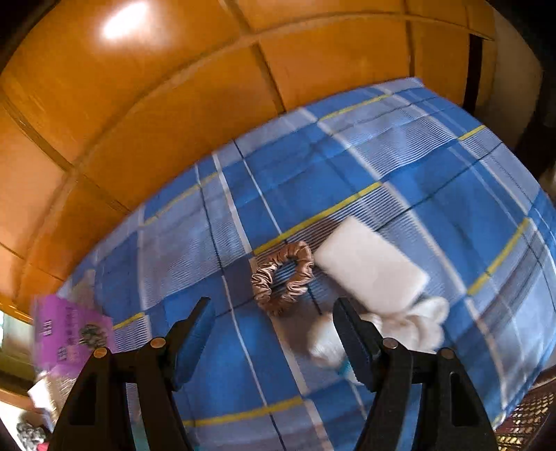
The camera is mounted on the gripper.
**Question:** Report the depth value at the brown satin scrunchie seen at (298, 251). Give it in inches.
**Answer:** 7.3 inches

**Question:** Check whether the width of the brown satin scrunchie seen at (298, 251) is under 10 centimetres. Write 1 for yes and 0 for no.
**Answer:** 1

